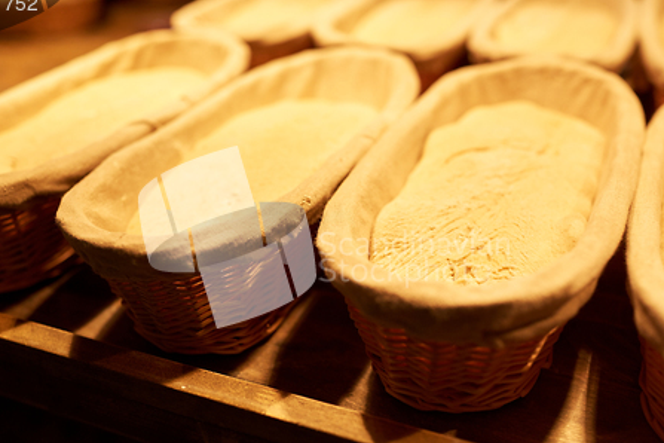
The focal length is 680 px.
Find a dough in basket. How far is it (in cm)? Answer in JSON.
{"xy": [284, 141], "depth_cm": 53.9}
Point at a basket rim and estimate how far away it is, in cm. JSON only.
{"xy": [303, 193], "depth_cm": 42.4}
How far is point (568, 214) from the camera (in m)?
0.428
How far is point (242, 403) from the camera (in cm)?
41.4
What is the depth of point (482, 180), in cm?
46.4
